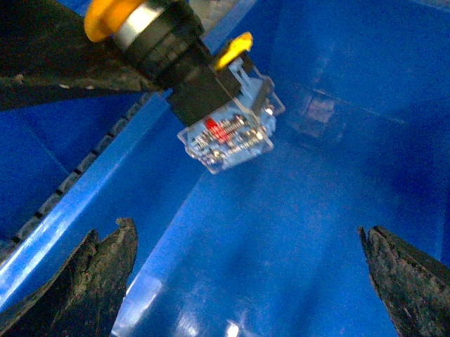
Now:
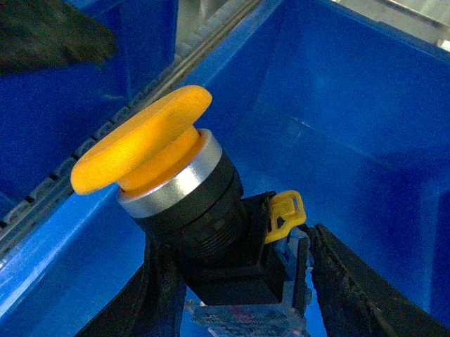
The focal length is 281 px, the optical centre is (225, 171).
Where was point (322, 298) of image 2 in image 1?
on the gripper
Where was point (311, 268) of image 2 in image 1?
on the gripper
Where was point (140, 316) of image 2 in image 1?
on the gripper
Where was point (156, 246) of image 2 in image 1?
on the gripper
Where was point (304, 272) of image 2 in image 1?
on the gripper
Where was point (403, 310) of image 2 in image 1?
on the gripper
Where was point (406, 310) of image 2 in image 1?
on the gripper
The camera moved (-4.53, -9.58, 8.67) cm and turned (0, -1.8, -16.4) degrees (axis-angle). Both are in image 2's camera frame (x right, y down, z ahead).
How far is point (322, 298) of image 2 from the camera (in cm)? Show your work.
Match in image 1: it moves with the camera, so can't triangulate
Depth by eye ≈ 8.4 cm
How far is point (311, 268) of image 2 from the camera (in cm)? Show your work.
Match in image 1: it moves with the camera, so can't triangulate
Depth by eye ≈ 9.1 cm
